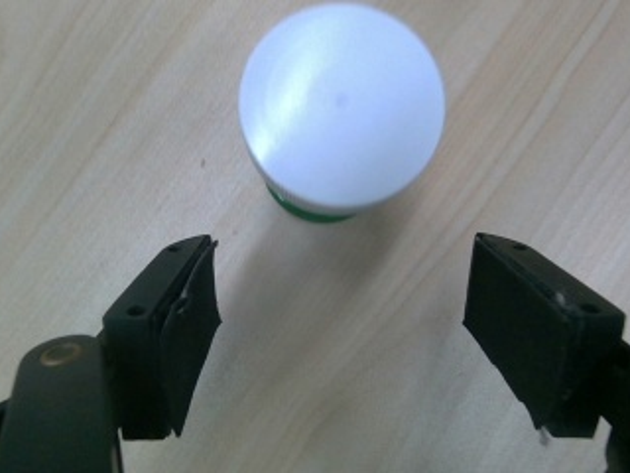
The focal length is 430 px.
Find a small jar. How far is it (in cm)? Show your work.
Location: (341, 109)
Edges: (246, 147), (436, 66)
Apparent span = √((436 − 246)² + (147 − 66)²) = 207 px
True span ≈ 4.3 cm
Distance from the camera = focal length × true span ÷ apparent span = 430 × 4.3 ÷ 207 = 8.9 cm
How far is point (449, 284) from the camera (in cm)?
13.9
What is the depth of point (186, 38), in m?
0.136
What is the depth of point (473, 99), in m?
0.140
